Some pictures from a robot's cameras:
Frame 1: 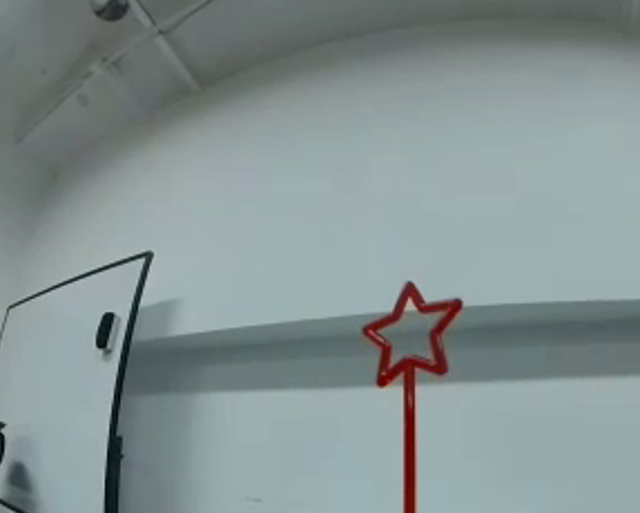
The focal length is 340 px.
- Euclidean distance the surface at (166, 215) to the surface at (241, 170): 14.7 in
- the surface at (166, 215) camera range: 58.2 in
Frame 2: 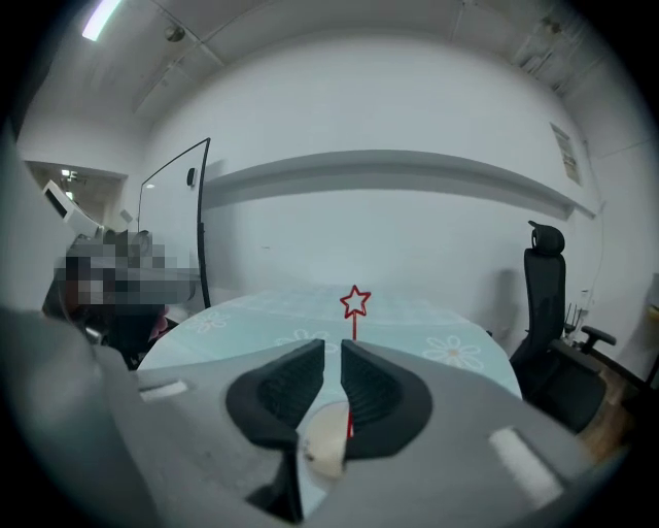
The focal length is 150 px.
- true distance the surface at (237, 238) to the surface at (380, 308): 41.4 in
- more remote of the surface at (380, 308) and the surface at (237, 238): The surface at (237, 238)
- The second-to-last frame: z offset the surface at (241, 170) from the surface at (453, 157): 14.5 in
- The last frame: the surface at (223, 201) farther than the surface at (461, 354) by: 29.1 in
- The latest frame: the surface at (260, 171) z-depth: 33.3 in
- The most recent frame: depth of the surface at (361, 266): 35.5 in
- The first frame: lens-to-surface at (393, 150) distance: 45.3 in
